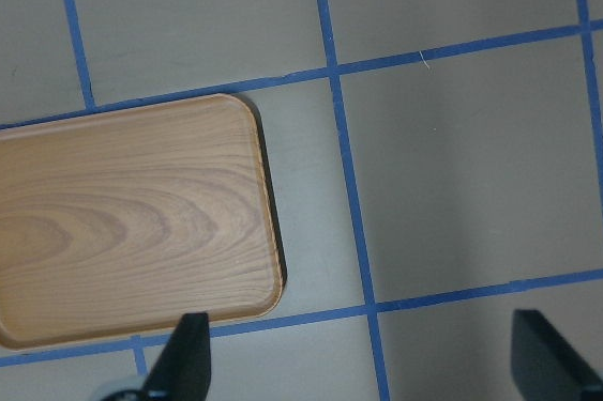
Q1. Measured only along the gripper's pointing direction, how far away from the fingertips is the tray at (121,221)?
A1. 333 mm.

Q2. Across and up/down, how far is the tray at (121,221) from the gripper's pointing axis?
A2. Left 213 mm; down 57 mm.

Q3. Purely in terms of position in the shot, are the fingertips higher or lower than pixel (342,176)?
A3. Lower.

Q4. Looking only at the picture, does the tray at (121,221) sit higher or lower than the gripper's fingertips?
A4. Higher.

